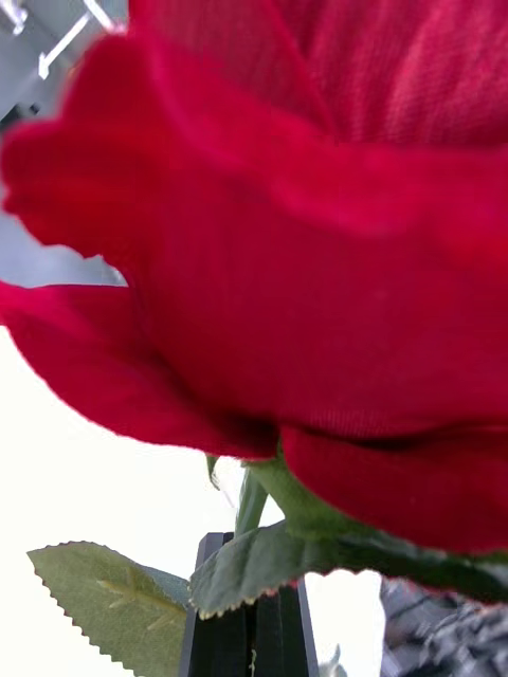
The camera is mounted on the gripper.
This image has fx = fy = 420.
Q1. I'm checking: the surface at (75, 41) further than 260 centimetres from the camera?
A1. Yes.

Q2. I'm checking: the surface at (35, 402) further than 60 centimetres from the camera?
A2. No.

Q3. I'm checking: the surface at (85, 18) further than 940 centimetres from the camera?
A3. No.

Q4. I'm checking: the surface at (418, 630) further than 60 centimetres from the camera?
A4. Yes.

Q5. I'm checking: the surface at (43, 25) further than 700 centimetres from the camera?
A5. No.

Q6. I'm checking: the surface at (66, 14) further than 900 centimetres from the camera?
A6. No.

